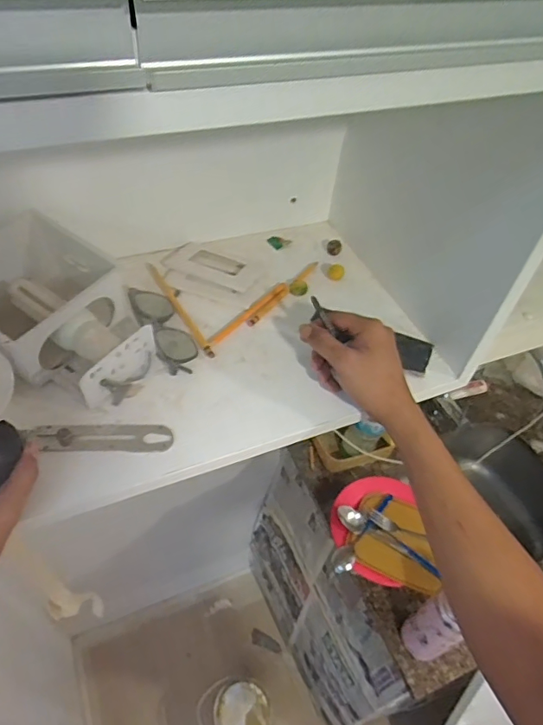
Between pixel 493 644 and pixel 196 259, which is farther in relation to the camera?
pixel 196 259

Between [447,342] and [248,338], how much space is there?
0.230 metres

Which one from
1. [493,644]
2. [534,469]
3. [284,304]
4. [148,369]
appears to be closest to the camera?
[493,644]

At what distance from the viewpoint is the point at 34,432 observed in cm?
48.7

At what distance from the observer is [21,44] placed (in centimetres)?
21.1

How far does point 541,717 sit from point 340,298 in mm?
460

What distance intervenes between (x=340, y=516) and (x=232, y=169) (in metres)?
0.666

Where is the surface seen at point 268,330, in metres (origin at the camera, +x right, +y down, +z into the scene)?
(-0.004, -0.038, 0.608)

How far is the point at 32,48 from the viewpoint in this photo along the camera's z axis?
0.702 feet

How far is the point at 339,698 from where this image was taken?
140.3cm

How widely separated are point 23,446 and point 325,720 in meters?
1.634

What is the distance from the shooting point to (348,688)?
1316 millimetres

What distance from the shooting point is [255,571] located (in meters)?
1.896

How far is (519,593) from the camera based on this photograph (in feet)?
1.300

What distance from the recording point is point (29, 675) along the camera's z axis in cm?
120.0

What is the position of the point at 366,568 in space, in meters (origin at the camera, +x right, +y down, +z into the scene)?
(0.178, 0.387, 0.950)

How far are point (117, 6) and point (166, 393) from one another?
36.6 centimetres

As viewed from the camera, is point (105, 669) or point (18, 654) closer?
point (18, 654)

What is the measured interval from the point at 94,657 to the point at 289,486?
0.971 m

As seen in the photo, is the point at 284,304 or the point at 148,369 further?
the point at 284,304

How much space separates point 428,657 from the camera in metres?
0.912

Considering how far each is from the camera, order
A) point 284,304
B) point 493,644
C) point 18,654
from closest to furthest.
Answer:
point 493,644 → point 284,304 → point 18,654

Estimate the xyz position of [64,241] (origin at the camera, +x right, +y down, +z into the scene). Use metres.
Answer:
(-0.238, -0.139, 0.582)
